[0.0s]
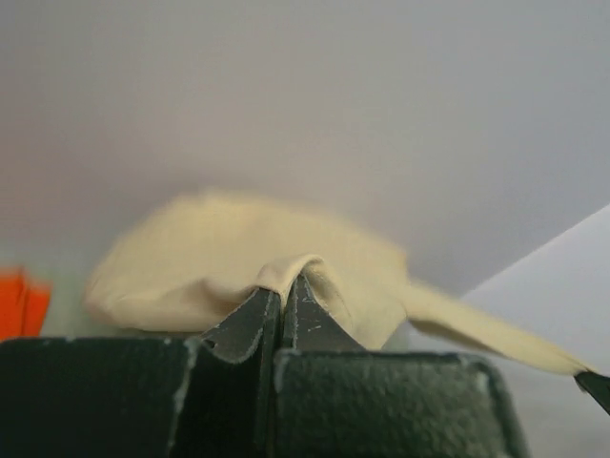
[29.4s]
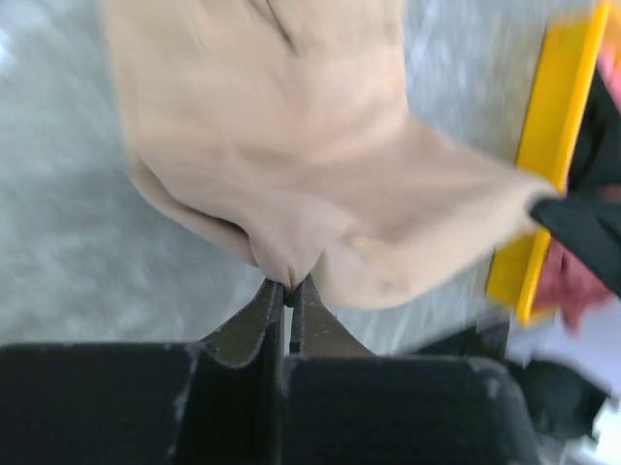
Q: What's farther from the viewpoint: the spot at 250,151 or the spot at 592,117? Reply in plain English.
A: The spot at 592,117 is the farther one.
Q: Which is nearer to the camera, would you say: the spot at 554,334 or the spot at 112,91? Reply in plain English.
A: The spot at 112,91 is closest.
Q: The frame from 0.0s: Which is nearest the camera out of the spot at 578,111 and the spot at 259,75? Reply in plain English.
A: The spot at 259,75 is nearer the lens.
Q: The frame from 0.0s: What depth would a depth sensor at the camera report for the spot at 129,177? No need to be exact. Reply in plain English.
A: The spot at 129,177 sits about 45 cm away.
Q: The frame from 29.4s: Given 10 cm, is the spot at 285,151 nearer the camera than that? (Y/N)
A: N
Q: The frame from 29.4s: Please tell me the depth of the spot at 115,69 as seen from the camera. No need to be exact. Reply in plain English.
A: The spot at 115,69 sits about 20 cm away.
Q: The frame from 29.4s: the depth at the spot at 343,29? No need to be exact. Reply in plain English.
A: 26 cm or so.
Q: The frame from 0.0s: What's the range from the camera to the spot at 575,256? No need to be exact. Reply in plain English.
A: 80 cm from the camera.
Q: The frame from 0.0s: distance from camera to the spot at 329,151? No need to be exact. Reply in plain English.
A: The camera is 49 cm from the spot at 329,151.
